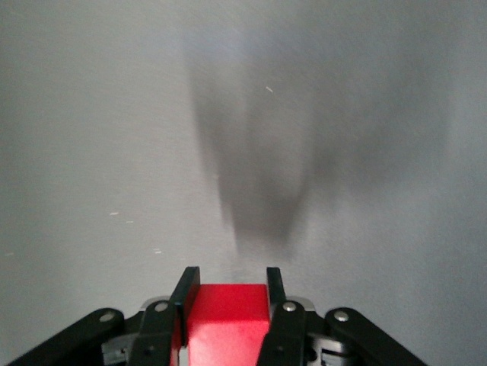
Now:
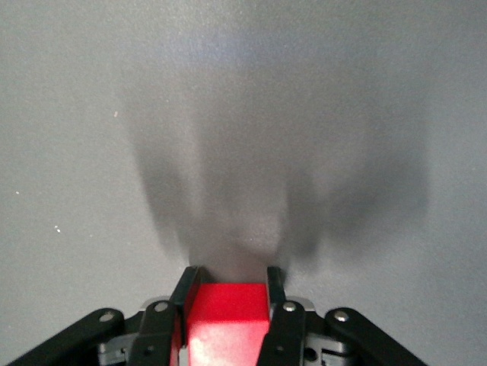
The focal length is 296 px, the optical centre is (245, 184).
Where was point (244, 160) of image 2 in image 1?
[312, 222]
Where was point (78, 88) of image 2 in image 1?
[187, 155]
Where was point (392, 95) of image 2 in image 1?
[436, 189]
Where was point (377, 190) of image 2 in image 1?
[412, 254]
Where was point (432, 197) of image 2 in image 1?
[455, 265]
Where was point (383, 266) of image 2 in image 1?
[408, 308]
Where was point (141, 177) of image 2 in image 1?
[228, 224]
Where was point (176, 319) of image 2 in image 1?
on the gripper
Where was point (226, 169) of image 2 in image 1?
[296, 226]
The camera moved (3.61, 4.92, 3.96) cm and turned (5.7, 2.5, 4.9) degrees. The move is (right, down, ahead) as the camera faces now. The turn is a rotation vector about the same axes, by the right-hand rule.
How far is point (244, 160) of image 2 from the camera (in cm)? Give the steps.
Match in image 1: (312, 222)
Lens distortion: small
With the camera's turn undone = (312, 222) rotated by (-5.7, -2.5, -4.9) degrees = (304, 246)
Shift in y = 246 - 160 = 86 px
Pixels from centre = 246 - 184 = 62 px
Depth = (focal length × move down - pixels from centre × move ahead) / shift = (296 × 4.92 - 62 × 3.96) / 86 = (1456.32 - 245.52) / 86 = 1210.8 / 86 = 14.1 cm
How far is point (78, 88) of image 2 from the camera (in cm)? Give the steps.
Match in image 1: (187, 155)
Lens distortion: small
With the camera's turn undone = (187, 155) rotated by (-5.7, -2.5, -4.9) degrees = (173, 190)
Shift in y = 190 - 88 = 102 px
Pixels from centre = 190 - 184 = 6 px
Depth = (focal length × move down - pixels from centre × move ahead) / shift = (296 × 4.92 - 6 × 3.96) / 102 = (1456.32 - 23.76) / 102 = 1432.56 / 102 = 14.0 cm
